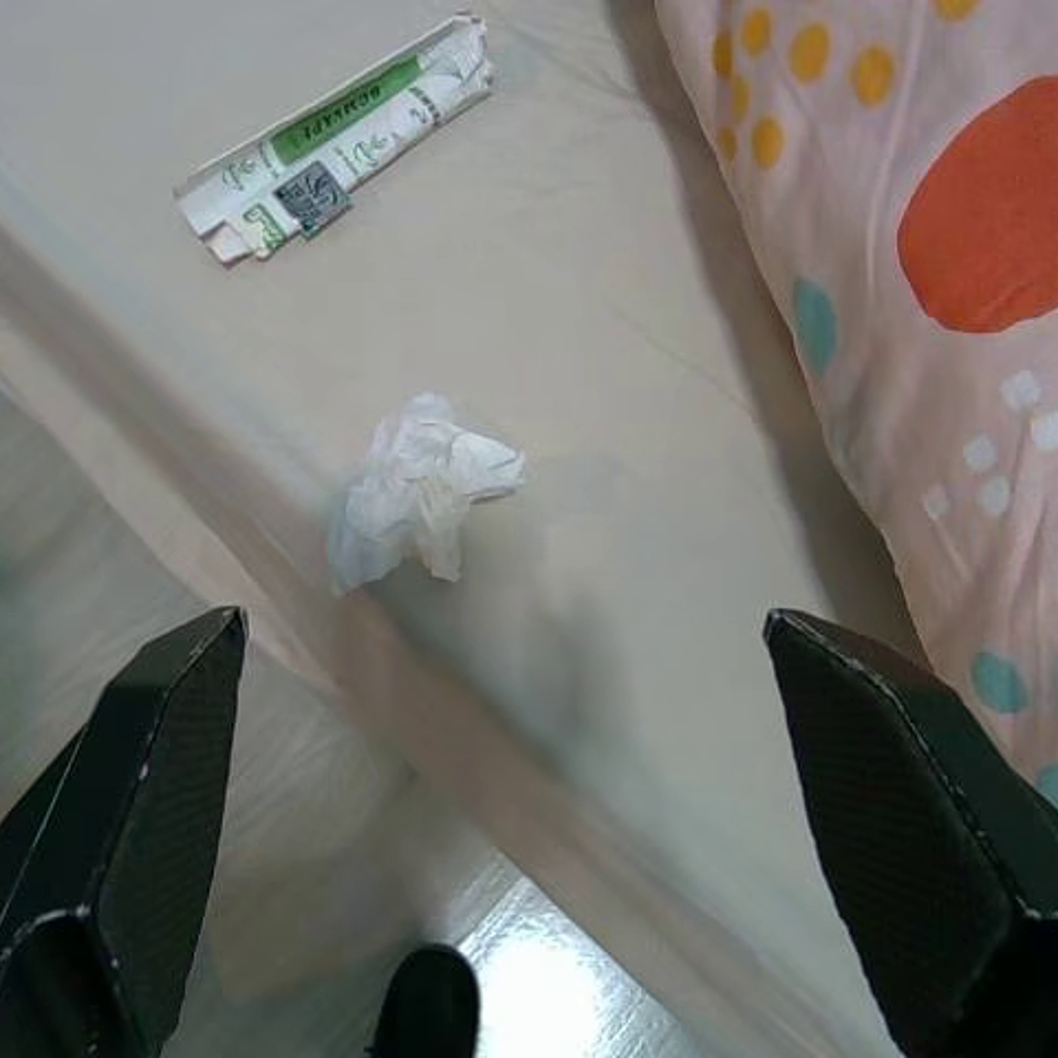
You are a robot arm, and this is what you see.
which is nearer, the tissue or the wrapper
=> Going with the tissue.
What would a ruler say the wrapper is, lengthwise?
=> That's around 5.8 inches.
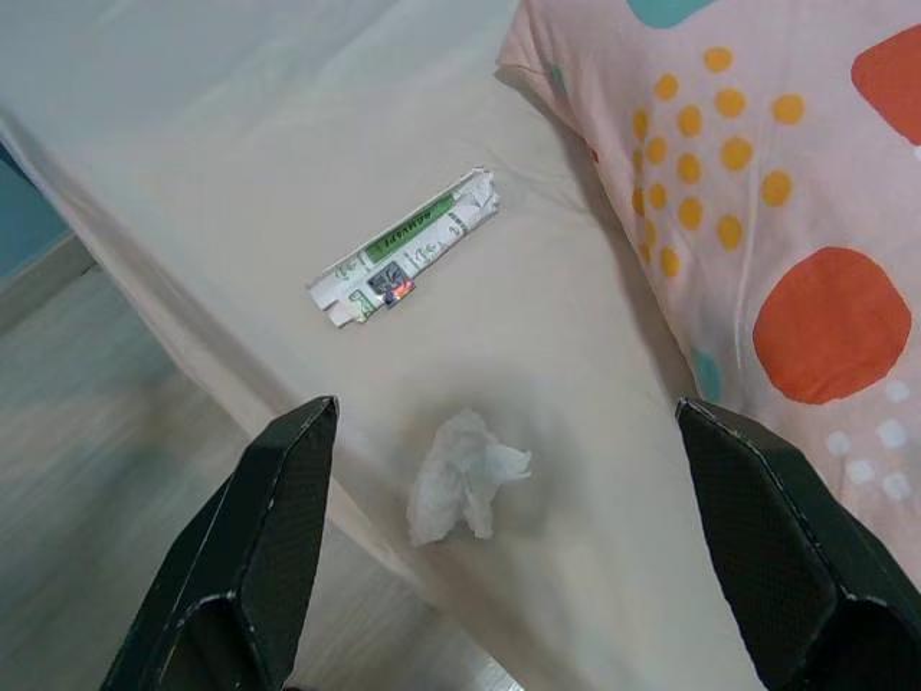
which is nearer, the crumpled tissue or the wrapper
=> Going with the crumpled tissue.
